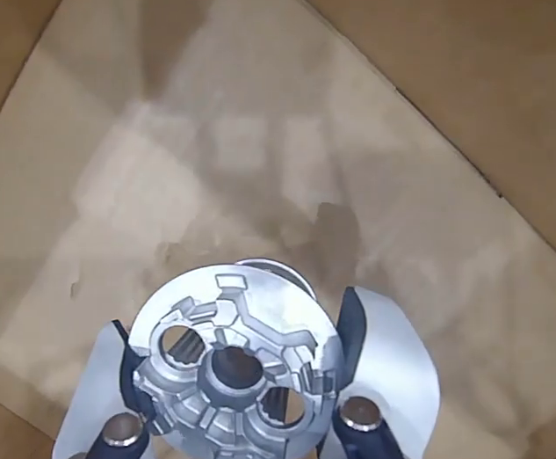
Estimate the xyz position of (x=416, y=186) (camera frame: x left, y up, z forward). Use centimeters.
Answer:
(-5.6, 1.5, 18.0)

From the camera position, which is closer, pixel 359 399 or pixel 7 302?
pixel 359 399

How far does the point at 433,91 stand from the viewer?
0.16 m

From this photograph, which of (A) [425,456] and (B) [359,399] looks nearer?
(B) [359,399]

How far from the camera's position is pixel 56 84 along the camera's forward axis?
0.18 m

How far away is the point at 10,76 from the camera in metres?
0.17

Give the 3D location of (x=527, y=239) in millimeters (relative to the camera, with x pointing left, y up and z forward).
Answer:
(-104, -6, 182)

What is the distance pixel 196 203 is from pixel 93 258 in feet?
0.17

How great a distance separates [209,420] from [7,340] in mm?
140

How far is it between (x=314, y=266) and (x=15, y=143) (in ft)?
0.46

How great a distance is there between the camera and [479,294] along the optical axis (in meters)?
0.19

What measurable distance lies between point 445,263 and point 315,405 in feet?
0.35

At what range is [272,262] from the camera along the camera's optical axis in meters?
0.17

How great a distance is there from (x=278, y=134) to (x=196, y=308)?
3.75 inches

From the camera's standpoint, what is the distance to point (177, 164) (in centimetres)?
18.0

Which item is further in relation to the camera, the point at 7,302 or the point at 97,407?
the point at 7,302

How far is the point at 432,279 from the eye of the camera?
18.5 centimetres

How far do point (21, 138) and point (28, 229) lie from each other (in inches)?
1.53

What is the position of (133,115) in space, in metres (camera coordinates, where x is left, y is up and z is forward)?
(0.060, 0.044, 0.178)

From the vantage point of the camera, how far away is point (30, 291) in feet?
0.61

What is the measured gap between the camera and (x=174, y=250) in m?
0.18
